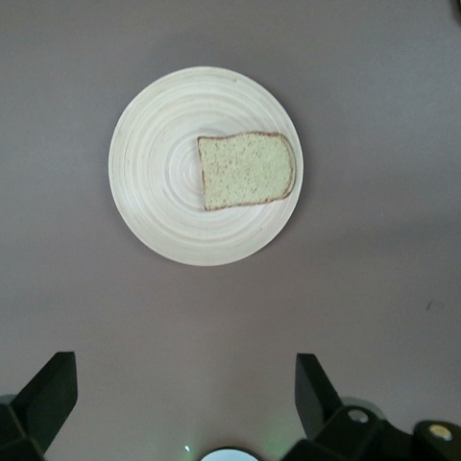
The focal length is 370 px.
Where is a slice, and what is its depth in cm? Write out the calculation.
Pixel: (248, 167)
Endpoints: (203, 173), (294, 163)
Apparent size = √((294 − 203)² + (173 − 163)²) = 92 px
Physical size ≈ 13.8 cm
Distance from the camera = focal length × physical size ÷ apparent size = 370 × 13.8 ÷ 92 = 55.5 cm
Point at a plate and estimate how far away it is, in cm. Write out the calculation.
Pixel: (192, 103)
Endpoints: (205, 67), (205, 265)
Apparent size = 265 − 67 = 198 px
Physical size ≈ 29.9 cm
Distance from the camera = focal length × physical size ÷ apparent size = 370 × 29.9 ÷ 198 = 55.9 cm
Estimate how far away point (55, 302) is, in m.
0.68
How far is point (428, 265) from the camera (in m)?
0.61
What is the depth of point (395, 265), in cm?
61.1
